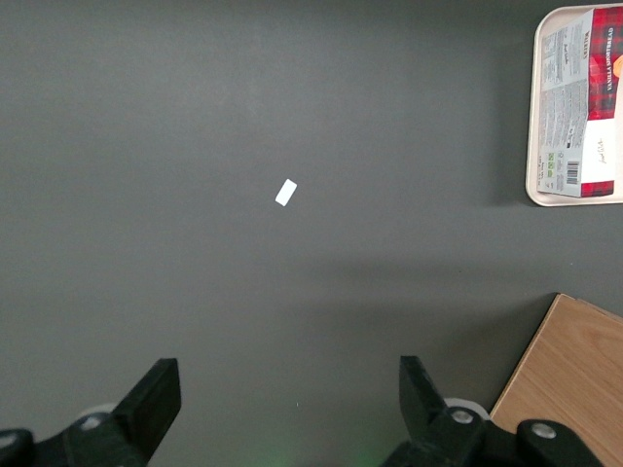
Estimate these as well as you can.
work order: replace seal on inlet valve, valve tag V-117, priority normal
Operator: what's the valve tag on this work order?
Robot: the valve tag is V-117.
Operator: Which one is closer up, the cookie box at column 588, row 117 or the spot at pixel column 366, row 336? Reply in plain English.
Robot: Measured from the camera, the closer of the cookie box at column 588, row 117 and the spot at pixel column 366, row 336 is the cookie box at column 588, row 117.
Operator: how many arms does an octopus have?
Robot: an octopus has eight arms.
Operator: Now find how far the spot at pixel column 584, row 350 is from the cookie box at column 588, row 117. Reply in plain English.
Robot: Straight-line distance, the cookie box at column 588, row 117 to the spot at pixel column 584, row 350: 11.8 inches.
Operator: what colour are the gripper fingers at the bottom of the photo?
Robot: black
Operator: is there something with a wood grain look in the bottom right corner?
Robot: yes, there is
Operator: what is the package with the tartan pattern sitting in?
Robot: it's sitting in a shallow, pale tray.
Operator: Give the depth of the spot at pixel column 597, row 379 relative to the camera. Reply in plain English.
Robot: The camera sees the spot at pixel column 597, row 379 at a depth of 18.4 inches.
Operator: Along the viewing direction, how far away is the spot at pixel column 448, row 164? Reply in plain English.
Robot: The spot at pixel column 448, row 164 lies at roughly 21.7 inches from the camera.
